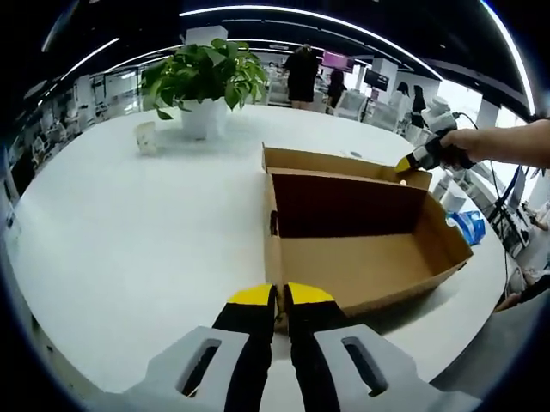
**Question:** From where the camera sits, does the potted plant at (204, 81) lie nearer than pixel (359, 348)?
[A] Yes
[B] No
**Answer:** B

